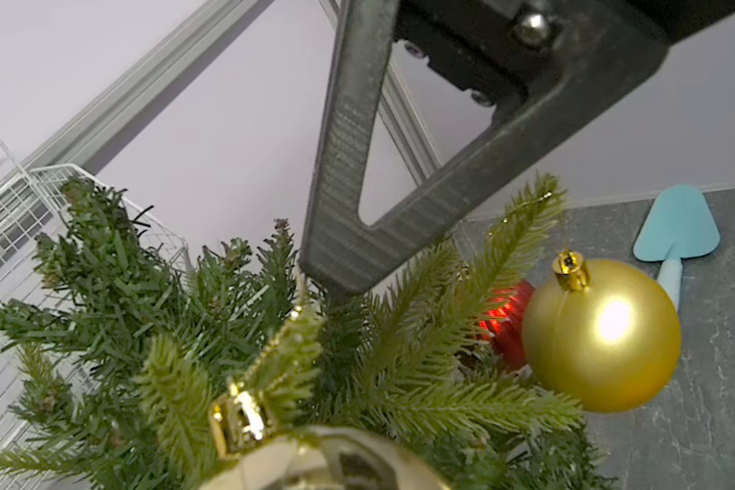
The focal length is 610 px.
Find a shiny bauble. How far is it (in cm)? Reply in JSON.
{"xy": [599, 317], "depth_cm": 22.7}
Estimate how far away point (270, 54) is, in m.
0.717
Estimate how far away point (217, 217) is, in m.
0.658
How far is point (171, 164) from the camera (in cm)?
62.2
